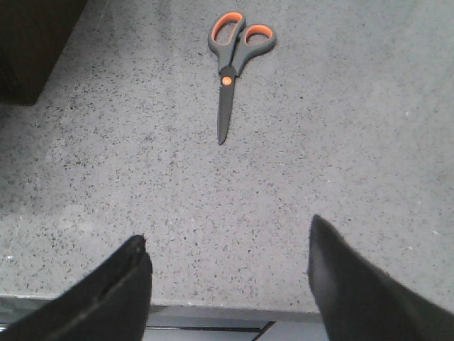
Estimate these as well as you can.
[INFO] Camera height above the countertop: 26.2 cm
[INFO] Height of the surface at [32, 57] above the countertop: 3.5 cm
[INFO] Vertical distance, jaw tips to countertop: 14.8 cm
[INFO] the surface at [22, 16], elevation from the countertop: 7.1 cm
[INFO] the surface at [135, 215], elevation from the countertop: 0.0 cm
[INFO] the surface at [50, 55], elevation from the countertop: 1.5 cm
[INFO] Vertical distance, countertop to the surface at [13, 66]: 4.8 cm
